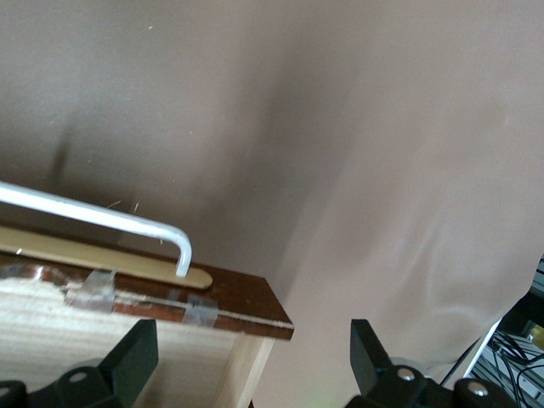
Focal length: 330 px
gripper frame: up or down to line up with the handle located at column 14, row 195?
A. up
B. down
A. up

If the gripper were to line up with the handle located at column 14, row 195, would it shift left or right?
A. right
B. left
B. left

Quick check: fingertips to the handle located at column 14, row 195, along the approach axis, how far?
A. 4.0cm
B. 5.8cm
A. 4.0cm

